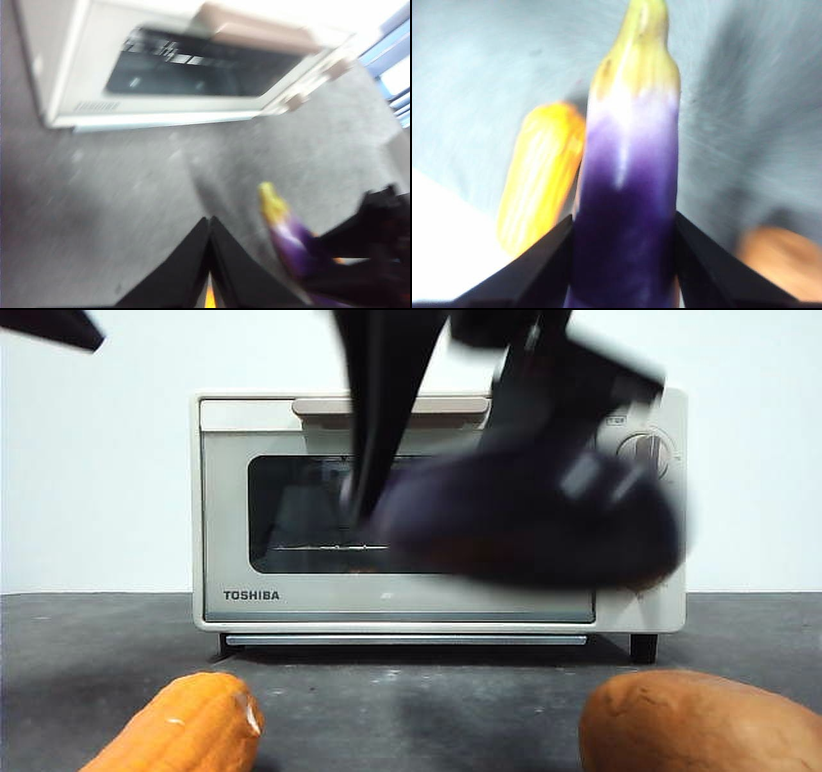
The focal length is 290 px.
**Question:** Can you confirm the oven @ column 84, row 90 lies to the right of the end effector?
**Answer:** No

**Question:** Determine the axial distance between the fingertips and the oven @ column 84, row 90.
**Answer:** About 15.5 centimeters

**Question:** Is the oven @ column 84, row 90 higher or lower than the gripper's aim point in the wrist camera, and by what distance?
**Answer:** Up 3.4 centimeters

